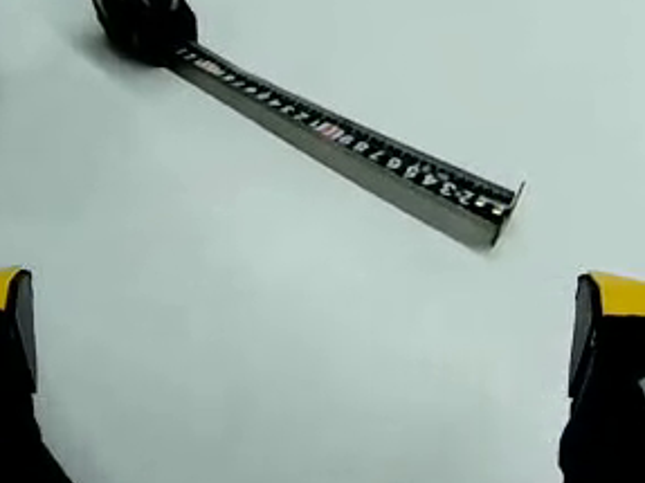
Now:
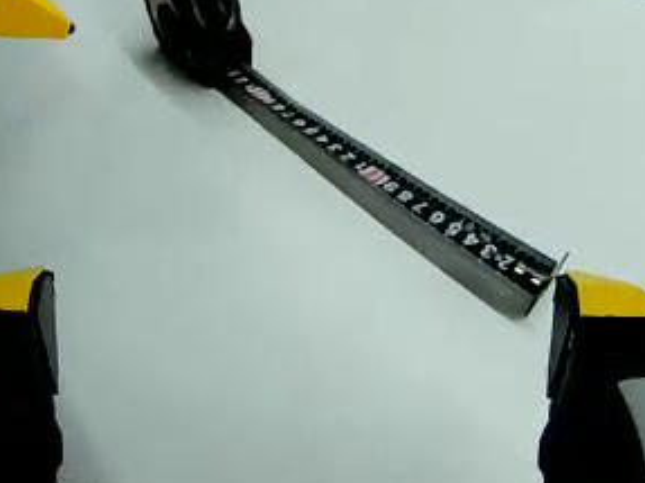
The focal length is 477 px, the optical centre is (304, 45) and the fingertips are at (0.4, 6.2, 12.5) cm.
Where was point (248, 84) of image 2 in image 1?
[196, 59]
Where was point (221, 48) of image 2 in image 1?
[166, 27]
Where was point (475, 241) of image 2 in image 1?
[433, 181]
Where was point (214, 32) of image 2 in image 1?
[159, 11]
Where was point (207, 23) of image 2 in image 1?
[152, 2]
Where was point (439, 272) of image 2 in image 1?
[399, 213]
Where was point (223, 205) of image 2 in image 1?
[184, 175]
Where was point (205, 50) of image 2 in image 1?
[151, 31]
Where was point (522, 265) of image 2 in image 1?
[482, 198]
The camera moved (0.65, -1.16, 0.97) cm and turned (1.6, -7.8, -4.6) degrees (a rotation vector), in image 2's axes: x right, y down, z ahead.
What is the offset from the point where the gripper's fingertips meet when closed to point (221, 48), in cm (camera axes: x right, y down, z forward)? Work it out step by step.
Match in image 1: (166, 27)
Lens distortion: too large to triangulate
Estimated depth ≈ 31.0 cm
Right of the camera = (x − centre x) × depth / focal length = (221 − 304) × 31.0 / 477 = -5.4 cm
Down from the camera = (y − centre y) × depth / focal length = (48 − 45) × 31.0 / 477 = 0.2 cm
From the fingertips = (right, down, depth) − fingertips = (-5.4, 0.2, 31.0) − (0.4, 6.2, 12.5) = (-5.8, -6.0, 18.5) cm
Between the fingers? no
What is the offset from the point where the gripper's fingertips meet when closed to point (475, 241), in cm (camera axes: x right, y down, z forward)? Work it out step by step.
Match in image 1: (433, 181)
Lens distortion: too large to triangulate
Estimated depth ≈ 18.7 cm
Right of the camera ≈ 7.5 cm
Down from the camera ≈ 8.6 cm
From the fingertips = (right, down, depth) − fingertips = (7.5, 8.6, 18.7) − (0.4, 6.2, 12.5) = (7.1, 2.4, 6.2) cm
Between the fingers? no
